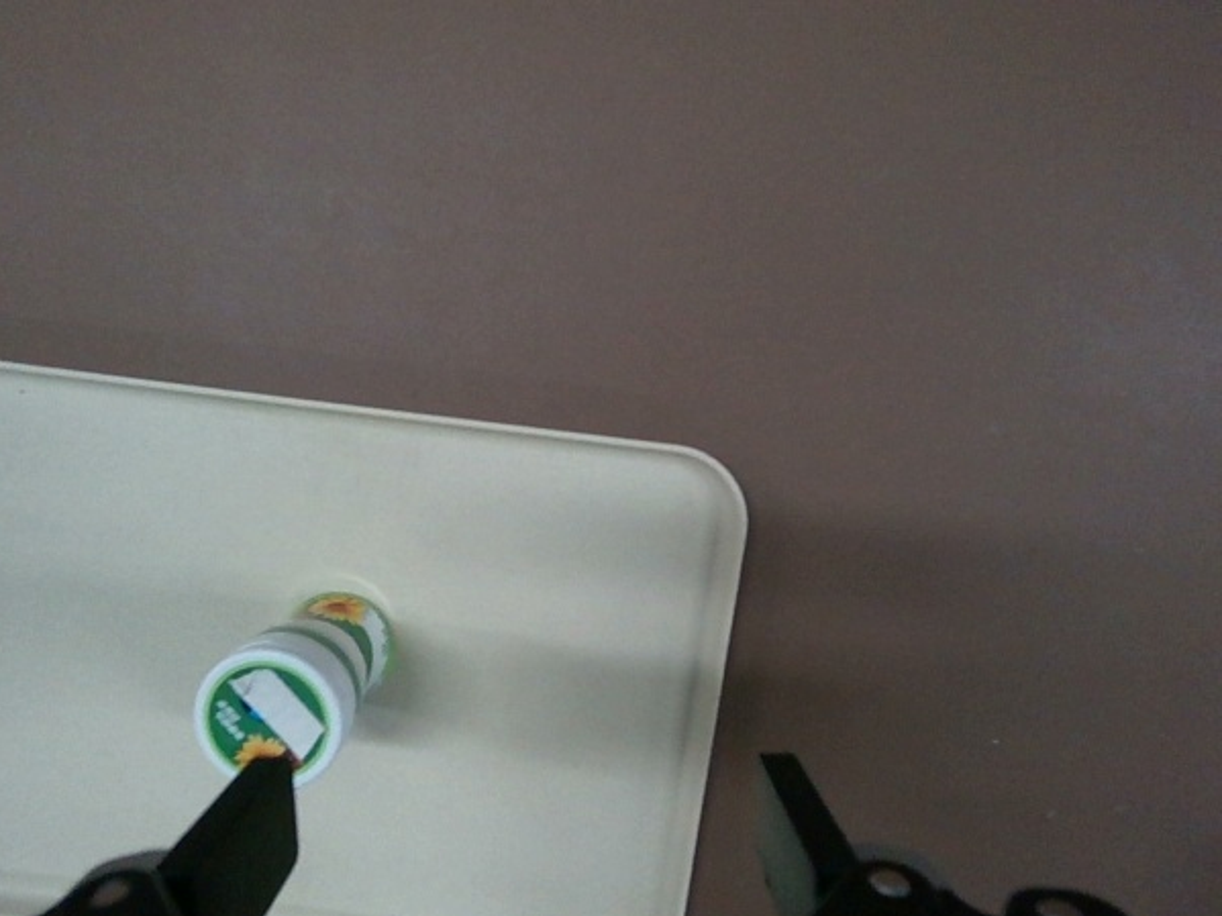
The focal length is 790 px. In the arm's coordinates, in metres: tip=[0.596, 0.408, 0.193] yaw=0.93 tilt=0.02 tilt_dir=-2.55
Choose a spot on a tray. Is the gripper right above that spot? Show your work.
Tray: at (117, 529)
Spot straight below the gripper: (568, 554)
Gap right in the picture ≈ -0.207 m
Gap up in the picture ≈ 0.017 m
Picture right, in the arm's axes = (cos(yaw), sin(yaw)) = (cos(0.93), sin(0.93)) = (0.598, 0.802)
Picture up, in the arm's axes = (-sin(yaw), cos(yaw)) = (-0.802, 0.598)
Move = gap right · picture right + gap up · picture up = -0.207 · (0.598, 0.802) + 0.017 · (-0.802, 0.598) = (-0.137, -0.156) m
Target = tip + move = (0.596, 0.408) + (-0.137, -0.156) = (0.459, 0.252) m
Distance to move = √((-0.137)² + (-0.156)²) = 0.208 m
Lined up (within 0.02 m)? 0.208 ≥ 0.02, so no
